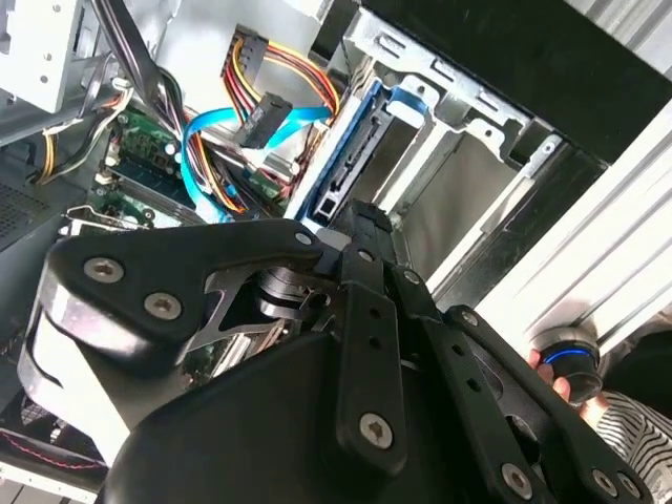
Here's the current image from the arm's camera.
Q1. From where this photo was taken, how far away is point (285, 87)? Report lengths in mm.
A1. Somewhere near 327 millimetres.

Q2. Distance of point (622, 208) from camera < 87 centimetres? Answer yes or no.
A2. Yes.

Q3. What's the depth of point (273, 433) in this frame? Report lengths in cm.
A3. Looks like 6.3 centimetres.

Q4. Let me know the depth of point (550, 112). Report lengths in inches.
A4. 6.3 inches.

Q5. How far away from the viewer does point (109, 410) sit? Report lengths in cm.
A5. Estimated at 6.4 centimetres.

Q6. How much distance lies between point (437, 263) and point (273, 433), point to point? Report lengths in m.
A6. I'd say 0.222 metres.

